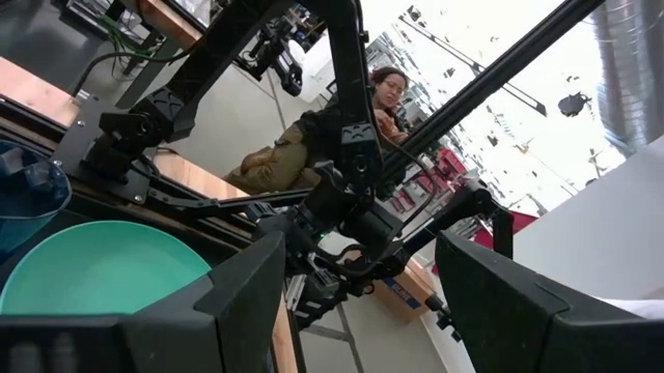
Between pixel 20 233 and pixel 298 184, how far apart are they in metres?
1.68

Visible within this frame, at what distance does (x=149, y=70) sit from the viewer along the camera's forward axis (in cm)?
135.4

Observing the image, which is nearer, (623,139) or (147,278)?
(147,278)

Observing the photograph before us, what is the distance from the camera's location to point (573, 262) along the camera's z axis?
287.9 cm

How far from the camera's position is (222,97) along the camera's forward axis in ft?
10.97

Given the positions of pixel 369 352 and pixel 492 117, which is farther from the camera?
pixel 492 117

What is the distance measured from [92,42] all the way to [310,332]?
2.17 meters

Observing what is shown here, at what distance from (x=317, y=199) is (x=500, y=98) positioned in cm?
452.4

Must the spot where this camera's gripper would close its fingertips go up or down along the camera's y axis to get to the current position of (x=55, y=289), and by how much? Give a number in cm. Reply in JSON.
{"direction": "down", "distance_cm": 8.4}

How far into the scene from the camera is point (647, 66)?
2726 mm

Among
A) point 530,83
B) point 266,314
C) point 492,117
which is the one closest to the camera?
point 266,314

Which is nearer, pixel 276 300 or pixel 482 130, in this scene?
pixel 276 300

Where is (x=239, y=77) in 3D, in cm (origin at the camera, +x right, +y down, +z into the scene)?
(-117.9, -139.1, 415.1)

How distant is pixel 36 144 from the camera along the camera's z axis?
44.0cm

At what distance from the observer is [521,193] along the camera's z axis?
435.1 centimetres

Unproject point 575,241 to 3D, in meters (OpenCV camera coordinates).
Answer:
(2.143, 0.469, 2.959)

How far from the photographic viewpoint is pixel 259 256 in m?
0.08

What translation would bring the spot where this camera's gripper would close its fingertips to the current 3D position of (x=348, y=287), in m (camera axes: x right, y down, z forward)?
(0.024, 0.228, 0.736)

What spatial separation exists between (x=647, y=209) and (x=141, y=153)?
3694mm

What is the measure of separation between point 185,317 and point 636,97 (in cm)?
409.7

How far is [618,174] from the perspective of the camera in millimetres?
3057

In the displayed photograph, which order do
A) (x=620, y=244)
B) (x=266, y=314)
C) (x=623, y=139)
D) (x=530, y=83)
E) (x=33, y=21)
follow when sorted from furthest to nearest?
(x=530, y=83)
(x=623, y=139)
(x=620, y=244)
(x=33, y=21)
(x=266, y=314)

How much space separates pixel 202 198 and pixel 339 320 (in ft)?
6.55

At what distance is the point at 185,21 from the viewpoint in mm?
1336

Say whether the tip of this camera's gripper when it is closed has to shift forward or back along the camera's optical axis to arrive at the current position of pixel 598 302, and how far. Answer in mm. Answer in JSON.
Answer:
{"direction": "back", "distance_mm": 46}

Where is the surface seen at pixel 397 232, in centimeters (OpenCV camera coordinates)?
(9.1, 6.2, 48.4)

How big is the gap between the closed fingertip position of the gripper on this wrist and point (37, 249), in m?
0.38
